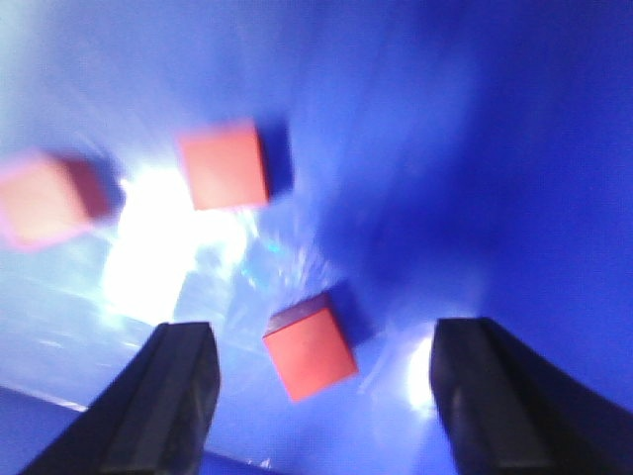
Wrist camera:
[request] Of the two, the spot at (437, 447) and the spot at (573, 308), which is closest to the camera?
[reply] The spot at (573, 308).
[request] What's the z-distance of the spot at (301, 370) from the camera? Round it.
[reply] 7 inches.
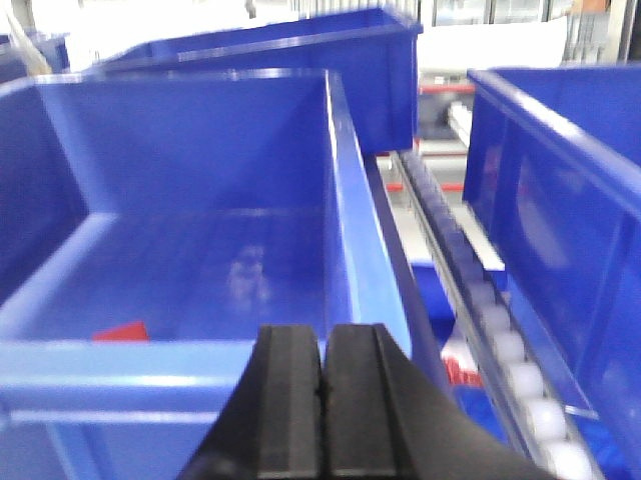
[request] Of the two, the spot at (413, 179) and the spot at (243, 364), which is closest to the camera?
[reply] The spot at (243, 364).
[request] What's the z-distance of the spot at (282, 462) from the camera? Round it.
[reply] 3 inches.
